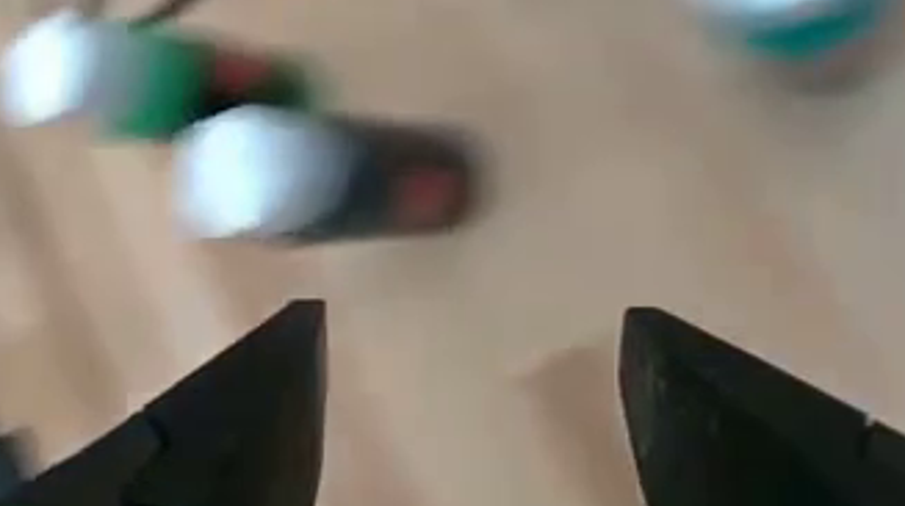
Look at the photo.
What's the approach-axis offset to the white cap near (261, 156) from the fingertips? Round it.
8 centimetres.

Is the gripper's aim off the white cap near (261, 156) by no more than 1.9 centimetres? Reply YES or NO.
NO.

